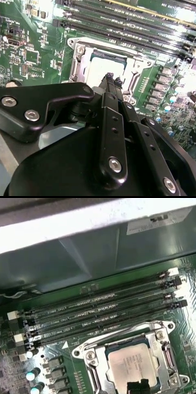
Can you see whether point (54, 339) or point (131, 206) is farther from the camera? point (54, 339)
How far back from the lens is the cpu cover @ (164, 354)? 7.7 inches
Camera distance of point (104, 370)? 7.8 inches
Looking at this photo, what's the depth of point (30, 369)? 8.2 inches
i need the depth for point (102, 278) 8.2 inches
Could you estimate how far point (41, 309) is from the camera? 8.2 inches
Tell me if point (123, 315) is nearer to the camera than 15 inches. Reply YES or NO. YES
